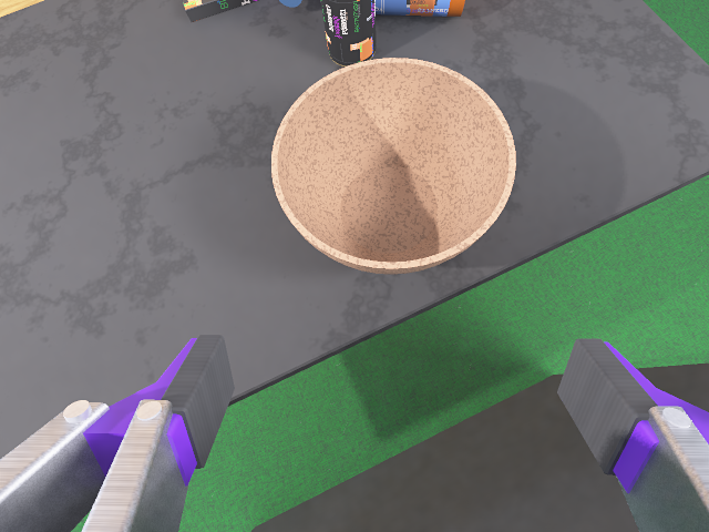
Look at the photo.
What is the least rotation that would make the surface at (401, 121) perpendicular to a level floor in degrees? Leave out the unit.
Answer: 27
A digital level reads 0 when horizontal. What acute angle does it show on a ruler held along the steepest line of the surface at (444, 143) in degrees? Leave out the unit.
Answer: 62
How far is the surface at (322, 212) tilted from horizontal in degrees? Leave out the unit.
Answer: 58
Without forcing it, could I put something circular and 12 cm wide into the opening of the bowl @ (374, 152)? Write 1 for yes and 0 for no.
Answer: 1
